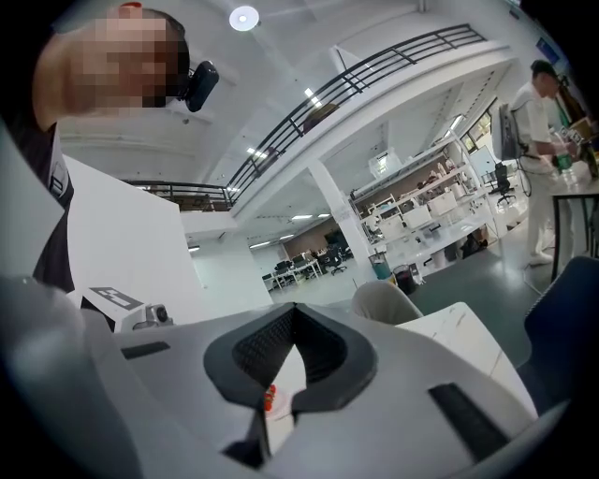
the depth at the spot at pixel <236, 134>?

Depth: 345.2 cm.

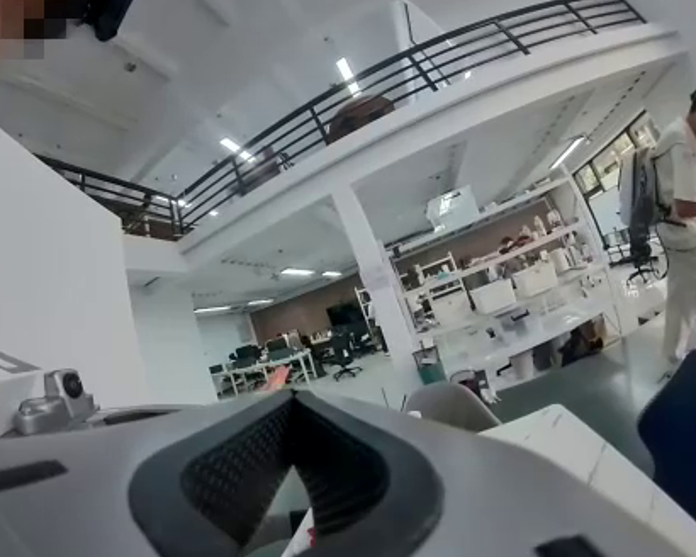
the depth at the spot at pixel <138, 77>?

Depth: 260.0 cm.

